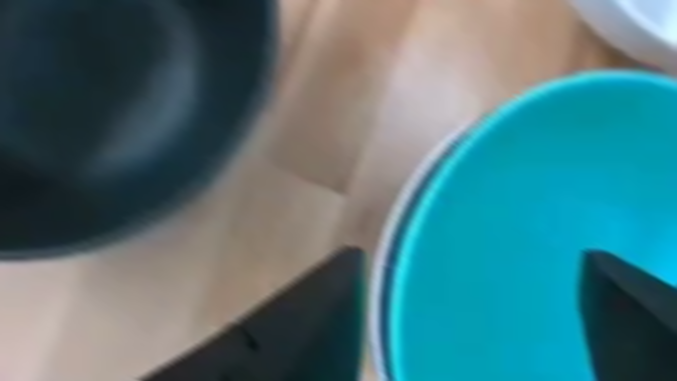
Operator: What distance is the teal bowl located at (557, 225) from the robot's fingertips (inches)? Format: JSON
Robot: {"value_in": 5.5}
